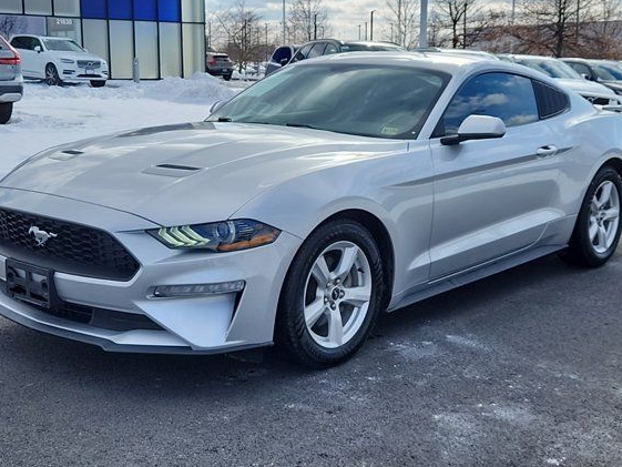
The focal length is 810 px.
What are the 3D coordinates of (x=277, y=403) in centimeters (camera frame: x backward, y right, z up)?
(-352, -14, -74)

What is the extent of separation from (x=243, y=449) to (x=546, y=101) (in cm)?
353

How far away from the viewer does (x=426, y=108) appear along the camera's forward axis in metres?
4.57

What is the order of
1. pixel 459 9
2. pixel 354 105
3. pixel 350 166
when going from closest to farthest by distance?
pixel 350 166
pixel 354 105
pixel 459 9

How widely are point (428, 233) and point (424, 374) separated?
82 centimetres

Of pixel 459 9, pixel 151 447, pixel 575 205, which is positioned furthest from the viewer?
pixel 459 9

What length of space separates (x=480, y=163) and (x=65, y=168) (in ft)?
7.53

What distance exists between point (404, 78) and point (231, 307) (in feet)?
6.69

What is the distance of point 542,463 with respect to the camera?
3.04 meters

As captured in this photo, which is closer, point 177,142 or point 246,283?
point 246,283

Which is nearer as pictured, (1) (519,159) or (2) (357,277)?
(2) (357,277)

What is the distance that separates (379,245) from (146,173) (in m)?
1.23

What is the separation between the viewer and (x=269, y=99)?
523 cm

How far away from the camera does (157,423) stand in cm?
332

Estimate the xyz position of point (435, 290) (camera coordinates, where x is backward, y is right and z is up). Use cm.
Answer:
(-454, 70, -32)

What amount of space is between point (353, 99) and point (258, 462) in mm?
2471

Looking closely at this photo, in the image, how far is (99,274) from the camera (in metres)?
3.44

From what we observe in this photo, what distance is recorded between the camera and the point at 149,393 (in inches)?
142

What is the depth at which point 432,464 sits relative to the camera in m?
3.01

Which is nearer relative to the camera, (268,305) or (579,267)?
(268,305)

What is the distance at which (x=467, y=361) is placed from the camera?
4064mm

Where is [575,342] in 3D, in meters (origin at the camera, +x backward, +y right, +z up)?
(-4.38, 1.44, -0.59)

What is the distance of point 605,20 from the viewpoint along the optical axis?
4388 centimetres
